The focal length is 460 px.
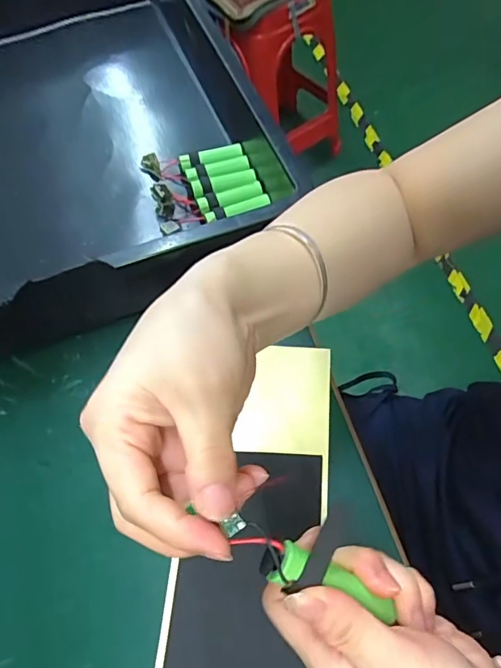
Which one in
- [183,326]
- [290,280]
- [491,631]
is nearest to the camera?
[183,326]

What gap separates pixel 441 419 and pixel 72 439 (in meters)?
0.373

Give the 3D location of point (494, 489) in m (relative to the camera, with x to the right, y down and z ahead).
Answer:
(0.201, 0.130, 0.344)

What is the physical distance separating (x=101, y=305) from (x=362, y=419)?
0.969 ft

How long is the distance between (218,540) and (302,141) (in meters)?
1.559

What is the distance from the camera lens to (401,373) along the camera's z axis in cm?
119.1

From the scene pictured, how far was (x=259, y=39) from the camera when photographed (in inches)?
54.32

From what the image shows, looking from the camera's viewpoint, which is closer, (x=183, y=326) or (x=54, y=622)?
(x=183, y=326)

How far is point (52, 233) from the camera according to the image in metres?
0.495

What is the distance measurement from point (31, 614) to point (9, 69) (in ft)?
2.188

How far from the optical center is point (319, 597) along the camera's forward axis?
16.1 centimetres

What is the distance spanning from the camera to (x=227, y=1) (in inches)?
53.57

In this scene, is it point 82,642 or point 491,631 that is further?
point 491,631

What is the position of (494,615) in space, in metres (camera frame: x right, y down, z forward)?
(0.206, 0.238, 0.328)

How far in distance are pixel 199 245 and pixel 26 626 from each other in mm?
307

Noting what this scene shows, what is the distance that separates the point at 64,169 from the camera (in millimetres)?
552

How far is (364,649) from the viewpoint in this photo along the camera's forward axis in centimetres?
15.1

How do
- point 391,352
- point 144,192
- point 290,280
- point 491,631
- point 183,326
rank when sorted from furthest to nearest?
point 391,352 > point 144,192 > point 491,631 > point 290,280 > point 183,326

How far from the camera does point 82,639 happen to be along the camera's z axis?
281 mm

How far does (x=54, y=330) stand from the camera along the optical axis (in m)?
0.428

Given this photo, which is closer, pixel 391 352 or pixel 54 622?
pixel 54 622

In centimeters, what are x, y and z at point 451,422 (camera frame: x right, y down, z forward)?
(21.9, 10.1, 47.4)

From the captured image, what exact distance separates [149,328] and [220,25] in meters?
1.377
